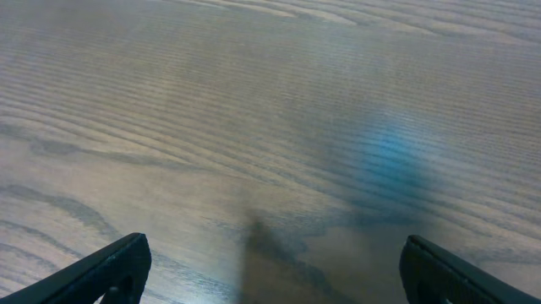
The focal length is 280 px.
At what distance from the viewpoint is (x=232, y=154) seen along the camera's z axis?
0.210m

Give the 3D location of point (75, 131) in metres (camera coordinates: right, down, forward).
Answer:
(-0.169, -0.018, 0.232)

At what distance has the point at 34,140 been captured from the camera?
231 mm

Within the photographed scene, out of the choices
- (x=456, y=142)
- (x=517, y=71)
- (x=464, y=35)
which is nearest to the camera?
(x=456, y=142)

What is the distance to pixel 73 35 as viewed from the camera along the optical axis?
29.3cm

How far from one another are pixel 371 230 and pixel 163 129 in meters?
0.176

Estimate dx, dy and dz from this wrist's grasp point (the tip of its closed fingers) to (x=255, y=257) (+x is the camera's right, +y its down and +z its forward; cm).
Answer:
(-1.0, 3.3, 7.9)

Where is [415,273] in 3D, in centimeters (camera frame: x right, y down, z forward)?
(4.5, 3.8, 8.6)

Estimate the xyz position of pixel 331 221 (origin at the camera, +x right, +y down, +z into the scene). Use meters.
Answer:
(0.039, 0.045, 0.180)

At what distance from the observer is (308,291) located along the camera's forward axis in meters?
0.163

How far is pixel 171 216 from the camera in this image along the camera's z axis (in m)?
0.191

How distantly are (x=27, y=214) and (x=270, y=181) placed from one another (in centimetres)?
18.1

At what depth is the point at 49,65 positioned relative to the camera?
0.899ft

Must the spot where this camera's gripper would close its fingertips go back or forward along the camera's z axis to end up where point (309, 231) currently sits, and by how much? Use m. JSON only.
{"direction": "forward", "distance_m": 0.083}

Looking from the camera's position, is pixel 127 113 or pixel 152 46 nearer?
pixel 127 113

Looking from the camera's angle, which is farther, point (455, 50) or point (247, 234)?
point (455, 50)

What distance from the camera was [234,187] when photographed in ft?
0.647

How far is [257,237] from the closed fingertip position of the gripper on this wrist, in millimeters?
88

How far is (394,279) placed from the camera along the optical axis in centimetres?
16.2

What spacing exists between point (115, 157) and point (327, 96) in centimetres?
17.8

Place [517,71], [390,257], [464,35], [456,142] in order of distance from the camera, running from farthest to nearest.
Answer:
[464,35] → [517,71] → [456,142] → [390,257]

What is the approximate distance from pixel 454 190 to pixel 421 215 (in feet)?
0.100

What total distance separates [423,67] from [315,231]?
0.564 ft

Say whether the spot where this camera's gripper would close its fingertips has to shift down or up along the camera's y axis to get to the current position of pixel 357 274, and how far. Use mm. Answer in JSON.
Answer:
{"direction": "down", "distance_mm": 39}

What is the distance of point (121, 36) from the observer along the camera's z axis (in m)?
0.286

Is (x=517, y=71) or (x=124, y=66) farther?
(x=124, y=66)

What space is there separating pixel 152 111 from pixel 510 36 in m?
0.325
